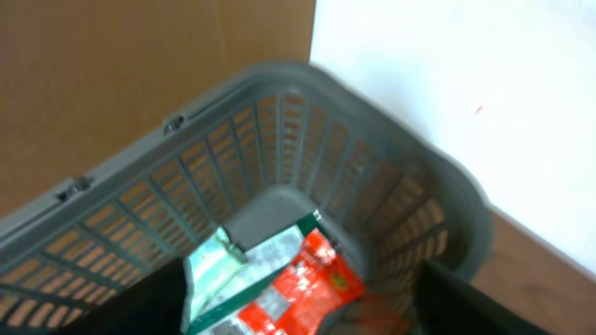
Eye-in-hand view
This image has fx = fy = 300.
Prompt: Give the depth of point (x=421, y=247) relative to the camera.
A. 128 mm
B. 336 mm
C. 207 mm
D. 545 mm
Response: B. 336 mm

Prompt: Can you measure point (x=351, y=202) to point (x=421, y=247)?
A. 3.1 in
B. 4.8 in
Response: B. 4.8 in

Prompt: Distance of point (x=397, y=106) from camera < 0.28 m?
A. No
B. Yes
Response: A. No

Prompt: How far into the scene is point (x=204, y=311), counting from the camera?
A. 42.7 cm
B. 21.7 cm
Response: A. 42.7 cm

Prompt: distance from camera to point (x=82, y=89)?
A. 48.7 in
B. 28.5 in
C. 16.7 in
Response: C. 16.7 in

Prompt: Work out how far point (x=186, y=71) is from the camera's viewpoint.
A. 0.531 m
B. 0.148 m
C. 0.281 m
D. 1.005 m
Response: A. 0.531 m

